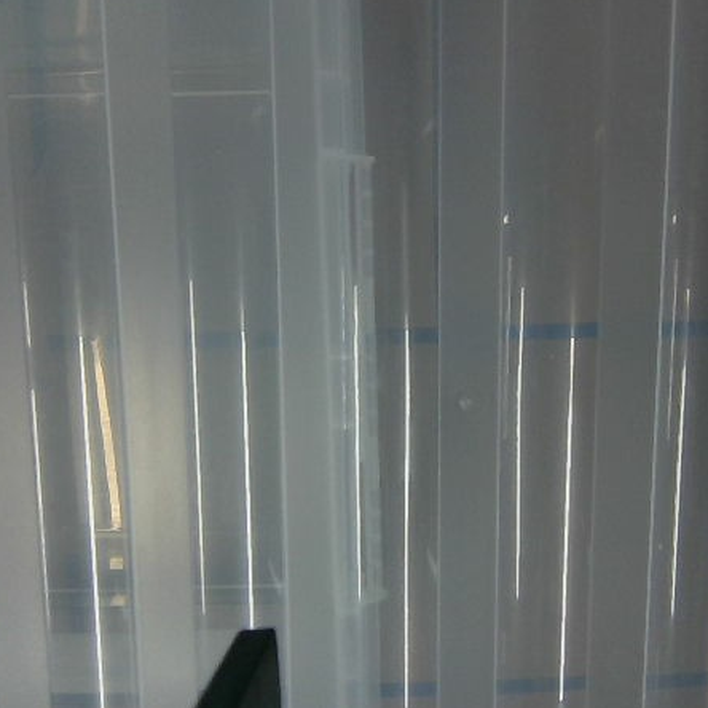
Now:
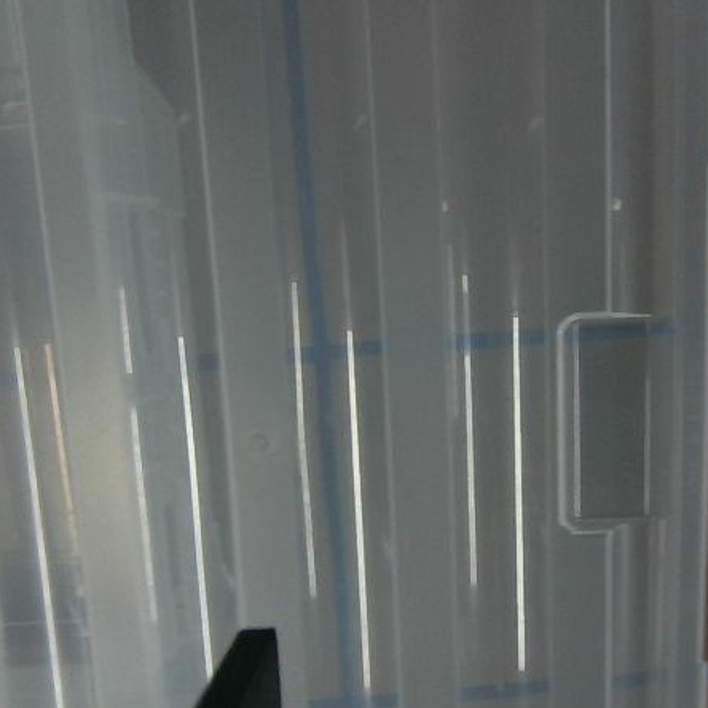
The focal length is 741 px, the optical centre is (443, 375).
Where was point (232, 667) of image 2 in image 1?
on the gripper
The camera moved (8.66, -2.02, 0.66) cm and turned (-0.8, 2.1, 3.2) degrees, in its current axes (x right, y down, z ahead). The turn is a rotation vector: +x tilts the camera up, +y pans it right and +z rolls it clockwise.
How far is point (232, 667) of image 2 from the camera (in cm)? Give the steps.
Same point in image 1: it moves with the camera, so can't triangulate
Depth ≈ 12.9 cm
